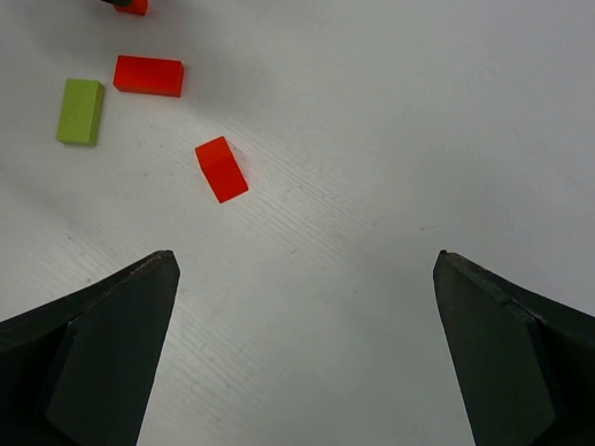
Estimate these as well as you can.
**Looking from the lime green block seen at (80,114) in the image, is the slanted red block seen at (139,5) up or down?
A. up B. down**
A

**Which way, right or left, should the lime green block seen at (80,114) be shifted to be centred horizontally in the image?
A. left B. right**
B

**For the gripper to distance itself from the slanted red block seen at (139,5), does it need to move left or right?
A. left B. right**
B

